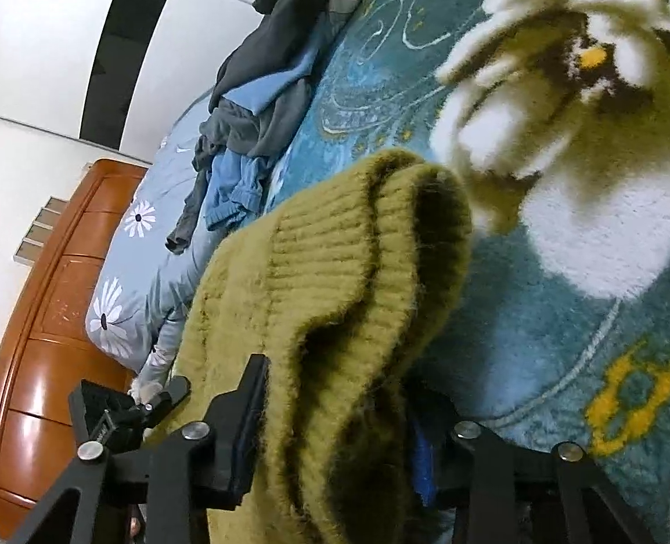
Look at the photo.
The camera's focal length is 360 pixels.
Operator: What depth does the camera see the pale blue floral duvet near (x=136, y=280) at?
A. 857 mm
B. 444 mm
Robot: A
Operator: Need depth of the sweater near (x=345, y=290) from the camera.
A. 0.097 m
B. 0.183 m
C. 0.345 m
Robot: A
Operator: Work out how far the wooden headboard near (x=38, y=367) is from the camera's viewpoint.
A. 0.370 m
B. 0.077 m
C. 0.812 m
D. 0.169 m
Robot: C
